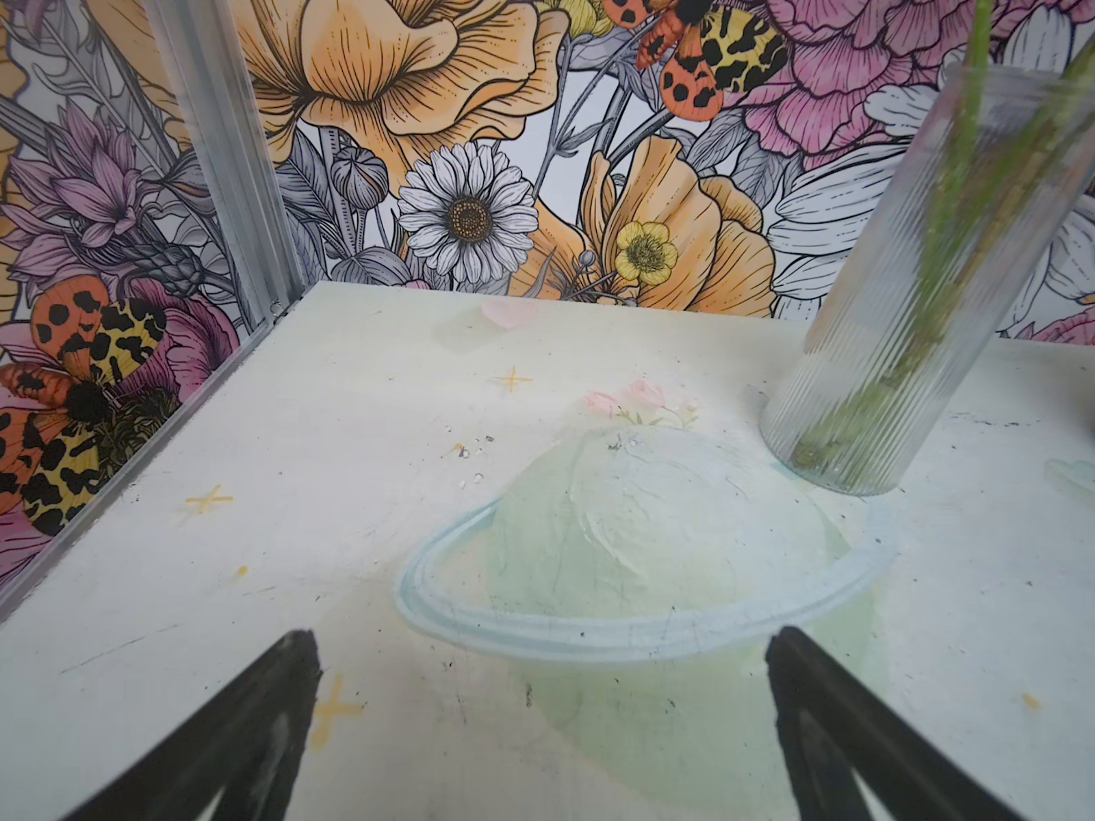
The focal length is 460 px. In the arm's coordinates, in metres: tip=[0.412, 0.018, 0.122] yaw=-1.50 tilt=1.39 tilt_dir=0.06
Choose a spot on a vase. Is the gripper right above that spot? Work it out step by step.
Vase: at (1015, 138)
Going straight down, the gripper lands: below the image
Gap right in the image ≈ 0.194 m
Gap up in the image ≈ 0.164 m
Image right, in the arm's axes = (cos(yaw), sin(yaw)) = (cos(-1.50), sin(-1.50)) = (0.071, -0.997)
Image up, in the arm's axes = (-sin(yaw), cos(yaw)) = (0.997, 0.071)
Move = gap right · image right + gap up · image up = 0.194 · (0.071, -0.997) + 0.164 · (0.997, 0.071) = (0.177, -0.182) m
Target = tip + move = (0.412, 0.018) + (0.177, -0.182) = (0.589, -0.164) m
Distance to move = √(0.177² + (-0.182)²) = 0.254 m
Lined up (within 0.02 m)? 0.254 ≥ 0.02, so no
